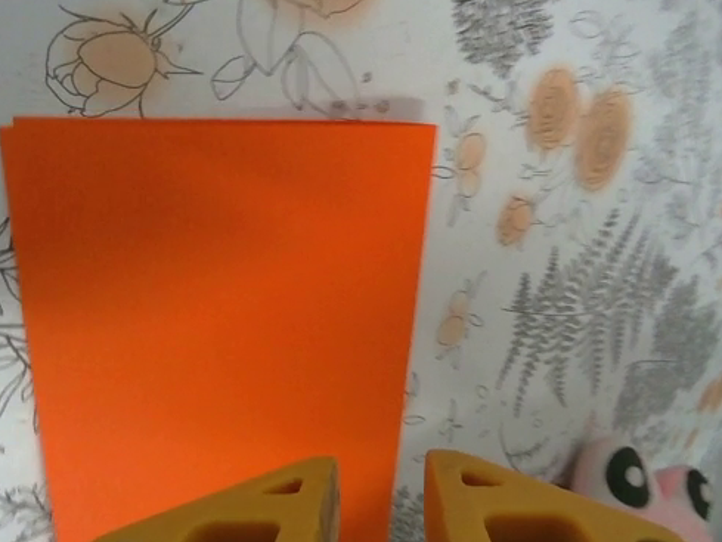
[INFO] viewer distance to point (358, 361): 15.9 centimeters
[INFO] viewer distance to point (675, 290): 32.9 centimeters
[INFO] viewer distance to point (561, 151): 20.7 centimeters
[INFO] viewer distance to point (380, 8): 13.7 centimeters
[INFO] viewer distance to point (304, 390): 15.1 centimeters
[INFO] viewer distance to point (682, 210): 29.9 centimeters
